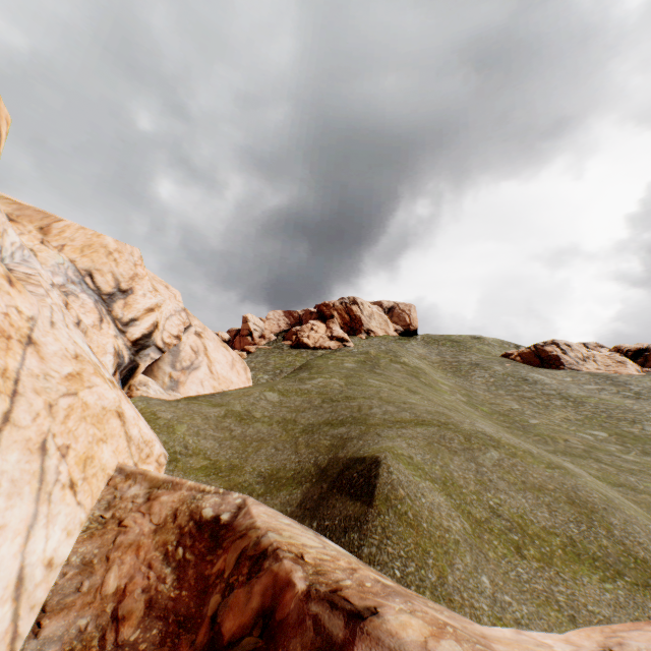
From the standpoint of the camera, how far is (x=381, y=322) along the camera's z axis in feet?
253

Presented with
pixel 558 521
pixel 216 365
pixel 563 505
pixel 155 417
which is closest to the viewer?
pixel 558 521

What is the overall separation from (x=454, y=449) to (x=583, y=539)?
10.3ft

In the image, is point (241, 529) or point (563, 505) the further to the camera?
point (563, 505)

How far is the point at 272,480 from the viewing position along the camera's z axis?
350 inches

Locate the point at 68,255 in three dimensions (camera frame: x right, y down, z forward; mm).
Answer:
(-9913, -2689, 12562)

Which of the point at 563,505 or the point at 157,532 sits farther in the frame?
the point at 563,505

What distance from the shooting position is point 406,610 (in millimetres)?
3498

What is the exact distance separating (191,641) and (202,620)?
0.69 feet

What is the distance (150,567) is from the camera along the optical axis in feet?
16.9

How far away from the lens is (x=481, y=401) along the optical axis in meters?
26.6

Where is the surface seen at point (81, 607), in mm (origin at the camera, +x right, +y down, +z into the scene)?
(-3502, 4058, 4680)

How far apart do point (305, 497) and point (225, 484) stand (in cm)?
265

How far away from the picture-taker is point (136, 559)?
5.28m

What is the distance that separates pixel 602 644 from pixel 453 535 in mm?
2112

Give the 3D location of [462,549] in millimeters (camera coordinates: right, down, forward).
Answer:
(2336, 3830, 5559)

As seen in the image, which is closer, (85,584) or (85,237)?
(85,584)

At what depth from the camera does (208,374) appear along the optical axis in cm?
2012

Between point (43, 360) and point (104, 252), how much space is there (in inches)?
349

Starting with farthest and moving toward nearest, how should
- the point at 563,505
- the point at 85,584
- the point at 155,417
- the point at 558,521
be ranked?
the point at 155,417 → the point at 563,505 → the point at 558,521 → the point at 85,584

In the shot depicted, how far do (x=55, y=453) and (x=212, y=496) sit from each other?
2.81 metres

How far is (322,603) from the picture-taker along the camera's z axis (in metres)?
3.24

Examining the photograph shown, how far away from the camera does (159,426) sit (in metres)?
11.4
